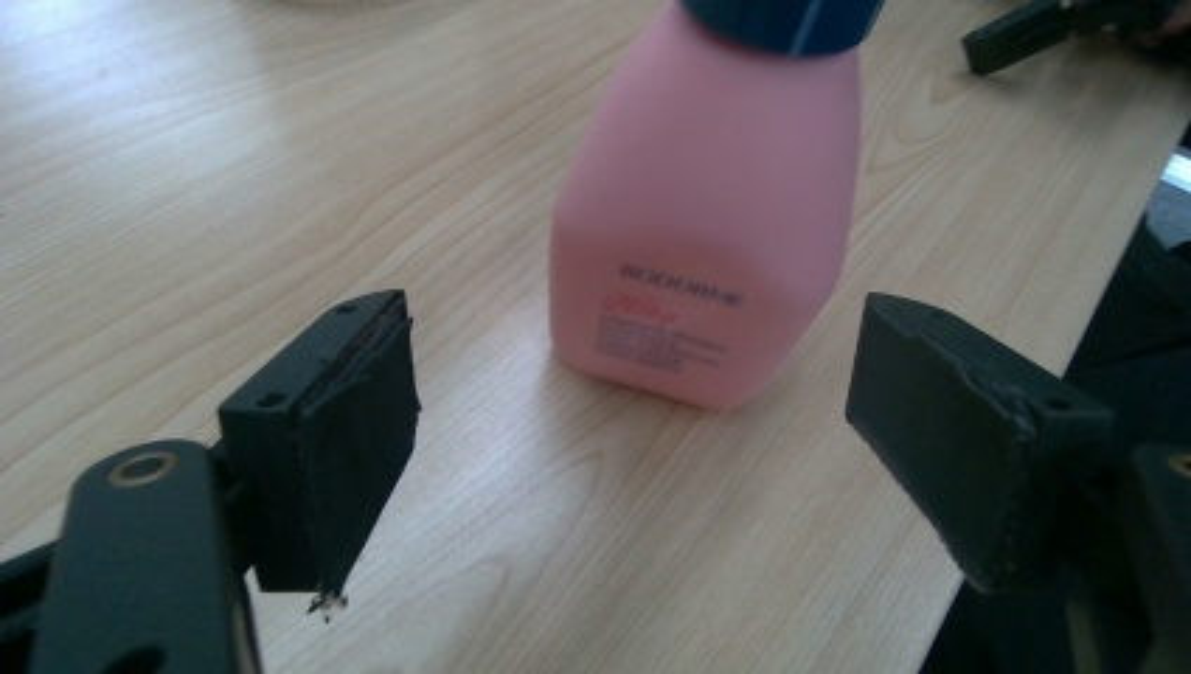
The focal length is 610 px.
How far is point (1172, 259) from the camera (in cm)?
30.0
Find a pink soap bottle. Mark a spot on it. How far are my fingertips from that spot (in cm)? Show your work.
Where the fingertips would meet: at (649, 348), depth ≈ 11.2 cm
Pink soap bottle: at (706, 203), depth ≈ 12.5 cm
Ahead = object depth - fingertip depth = 12.5 - 11.2 = 1.3 cm
Right of the fingertips ≈ 1.3 cm
Down from the fingertips ≈ -2.9 cm
Total distance = √(ahead² + right² + down²) = √(1.3² + 1.3² + (-2.9)²) = 3.4 cm
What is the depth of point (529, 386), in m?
0.192
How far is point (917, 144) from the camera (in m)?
0.276
